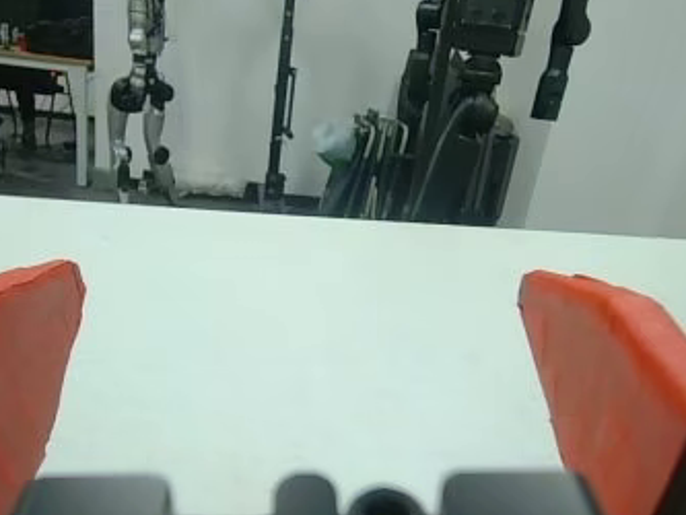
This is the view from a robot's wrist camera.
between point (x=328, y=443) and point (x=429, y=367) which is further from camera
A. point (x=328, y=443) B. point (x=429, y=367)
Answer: B. point (x=429, y=367)
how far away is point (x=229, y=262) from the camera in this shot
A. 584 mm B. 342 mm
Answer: A. 584 mm
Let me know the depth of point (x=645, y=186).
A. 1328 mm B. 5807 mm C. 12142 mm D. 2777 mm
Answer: D. 2777 mm
